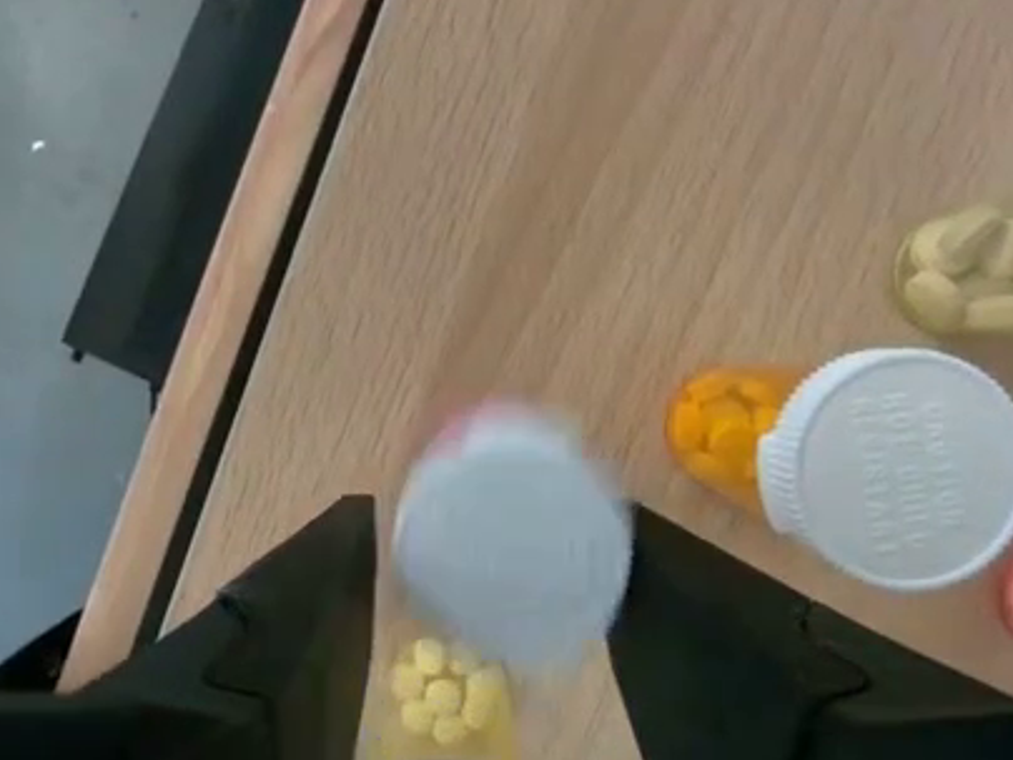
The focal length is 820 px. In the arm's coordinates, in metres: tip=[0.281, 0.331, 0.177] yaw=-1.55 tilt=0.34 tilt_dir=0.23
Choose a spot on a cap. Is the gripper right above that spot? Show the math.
Cap: at (898, 452)
Spot straight below the gripper: (501, 537)
Gap right in the image ~ 0.042 m
Gap up in the image ~ 0.013 m
Image right, in the arm's axes = (cos(yaw), sin(yaw)) = (cos(-1.55), sin(-1.55)) = (0.021, -1.000)
Image up, in the arm's axes = (-sin(yaw), cos(yaw)) = (1.000, 0.021)
Move = gap right * image right + gap up * image up = 0.042 * (0.021, -1.000) + 0.013 * (1.000, 0.021) = (0.014, -0.042) m
Target = tip + move = (0.281, 0.331) + (0.014, -0.042) = (0.295, 0.289) m
Length of the move = sqrt(0.014**2 + (-0.042)**2) = 0.044 m
Lined up (within 0.02 m)? 0.044 >= 0.02, so no
